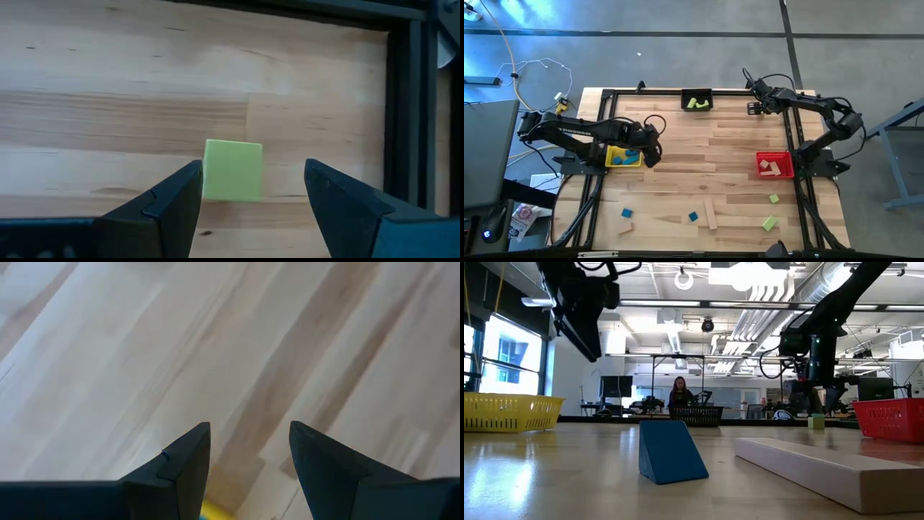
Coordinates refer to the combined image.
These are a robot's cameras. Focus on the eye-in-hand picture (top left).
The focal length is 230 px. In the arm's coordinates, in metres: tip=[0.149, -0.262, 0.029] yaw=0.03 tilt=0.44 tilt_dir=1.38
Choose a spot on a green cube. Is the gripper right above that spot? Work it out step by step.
Green cube: at (233, 170)
Where the gripper would land: (253, 166)
Gap right in the image ≈ -0.011 m
Gap up in the image ≈ -0.002 m
Image right, in the arm's axes = (cos(yaw), sin(yaw)) = (cos(0.03), sin(0.03)) = (1.000, 0.030)
Image up, in the arm's axes = (-sin(yaw), cos(yaw)) = (-0.030, 1.000)
Move = gap right × image right + gap up × image up = -0.011 × (1.000, 0.030) + (-0.002) × (-0.030, 1.000) = (-0.011, -0.002) m
Target = tip + move = (0.149, -0.262) + (-0.011, -0.002) = (0.138, -0.264) m
Distance to move = √((-0.011)² + (-0.002)²) = 0.011 m
Lined up (within 0.02 m)? 0.011 < 0.02, so yes
